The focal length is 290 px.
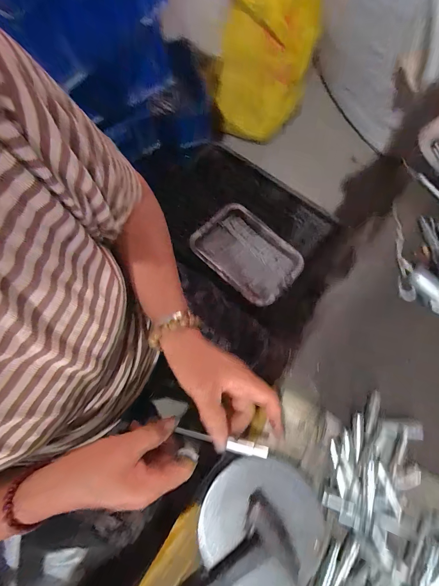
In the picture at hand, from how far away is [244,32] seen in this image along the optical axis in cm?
105.2

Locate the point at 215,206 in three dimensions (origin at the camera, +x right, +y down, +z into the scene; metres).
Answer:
(-0.013, -0.254, 0.842)

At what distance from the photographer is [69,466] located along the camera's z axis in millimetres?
272

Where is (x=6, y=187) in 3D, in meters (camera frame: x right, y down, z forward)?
(-0.150, -0.074, 0.202)

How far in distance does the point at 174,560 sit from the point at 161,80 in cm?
83.9

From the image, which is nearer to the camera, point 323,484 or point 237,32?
point 323,484

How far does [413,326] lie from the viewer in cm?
36.8

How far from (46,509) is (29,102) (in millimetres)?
333

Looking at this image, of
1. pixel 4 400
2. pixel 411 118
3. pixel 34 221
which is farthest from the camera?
pixel 411 118

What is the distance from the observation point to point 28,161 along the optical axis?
0.680ft

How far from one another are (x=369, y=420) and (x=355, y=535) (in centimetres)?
11.4

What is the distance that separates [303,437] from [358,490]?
0.072 m

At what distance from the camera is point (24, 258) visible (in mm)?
229

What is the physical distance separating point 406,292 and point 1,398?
458 mm

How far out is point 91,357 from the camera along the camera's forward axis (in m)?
0.308

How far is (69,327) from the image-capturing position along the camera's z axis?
0.278 metres

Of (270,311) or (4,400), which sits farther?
(270,311)

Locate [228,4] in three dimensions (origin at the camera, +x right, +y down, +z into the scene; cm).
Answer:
(3.2, -102.4, 101.9)

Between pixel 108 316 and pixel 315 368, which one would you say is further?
pixel 315 368

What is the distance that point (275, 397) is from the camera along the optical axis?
313 mm

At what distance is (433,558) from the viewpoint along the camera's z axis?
0.291 meters

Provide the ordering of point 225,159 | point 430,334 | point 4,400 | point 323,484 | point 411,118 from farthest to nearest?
point 411,118 → point 225,159 → point 430,334 → point 323,484 → point 4,400

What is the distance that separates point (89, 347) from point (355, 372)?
312mm
